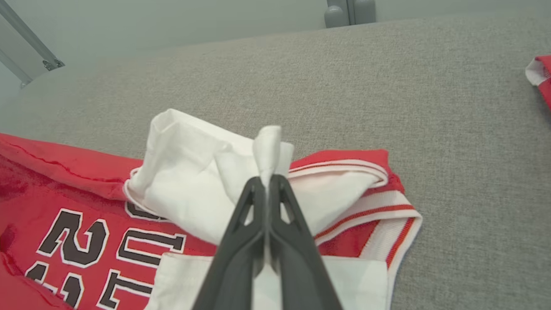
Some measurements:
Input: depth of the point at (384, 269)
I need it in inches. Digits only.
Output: 6.5
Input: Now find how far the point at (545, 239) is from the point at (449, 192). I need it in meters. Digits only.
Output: 0.048
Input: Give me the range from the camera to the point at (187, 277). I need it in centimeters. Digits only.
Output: 18.2
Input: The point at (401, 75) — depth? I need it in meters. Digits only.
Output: 0.260
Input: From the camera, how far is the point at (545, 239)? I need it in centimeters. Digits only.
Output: 15.6
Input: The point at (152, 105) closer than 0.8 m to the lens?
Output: yes
